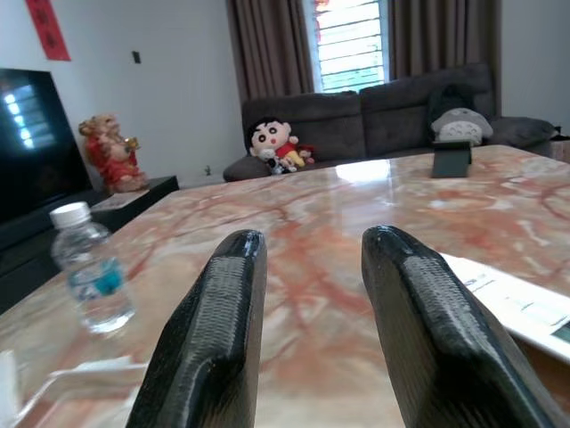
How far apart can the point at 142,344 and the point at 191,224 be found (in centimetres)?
35.3

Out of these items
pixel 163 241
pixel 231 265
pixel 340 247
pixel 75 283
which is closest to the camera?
pixel 231 265

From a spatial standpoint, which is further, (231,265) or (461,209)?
(461,209)

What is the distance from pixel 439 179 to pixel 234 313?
2.276 feet

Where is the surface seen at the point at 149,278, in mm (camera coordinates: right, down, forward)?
(-186, 87, 483)

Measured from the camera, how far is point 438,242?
0.447 metres

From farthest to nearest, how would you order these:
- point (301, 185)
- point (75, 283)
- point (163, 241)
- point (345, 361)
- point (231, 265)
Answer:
1. point (301, 185)
2. point (163, 241)
3. point (75, 283)
4. point (345, 361)
5. point (231, 265)

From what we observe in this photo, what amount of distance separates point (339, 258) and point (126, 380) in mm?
260

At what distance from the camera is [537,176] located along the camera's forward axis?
62.4 centimetres

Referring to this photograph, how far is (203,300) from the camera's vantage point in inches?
2.51

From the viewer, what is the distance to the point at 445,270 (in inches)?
2.71

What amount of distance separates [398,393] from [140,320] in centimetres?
36.9

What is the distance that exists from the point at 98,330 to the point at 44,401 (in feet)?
0.281

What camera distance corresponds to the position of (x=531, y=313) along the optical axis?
0.836 ft

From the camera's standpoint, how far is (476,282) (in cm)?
30.2

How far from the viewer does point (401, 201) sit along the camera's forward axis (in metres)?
0.605

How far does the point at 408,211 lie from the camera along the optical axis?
21.91 inches

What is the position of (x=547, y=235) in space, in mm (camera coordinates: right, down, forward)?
(300, 26, 420)

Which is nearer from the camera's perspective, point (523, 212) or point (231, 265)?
point (231, 265)

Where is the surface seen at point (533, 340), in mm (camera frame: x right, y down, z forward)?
(157, 81, 232)

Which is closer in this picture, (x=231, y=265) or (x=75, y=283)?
(x=231, y=265)

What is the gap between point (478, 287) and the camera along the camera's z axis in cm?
29.4

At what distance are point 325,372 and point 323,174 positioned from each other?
2.095 ft
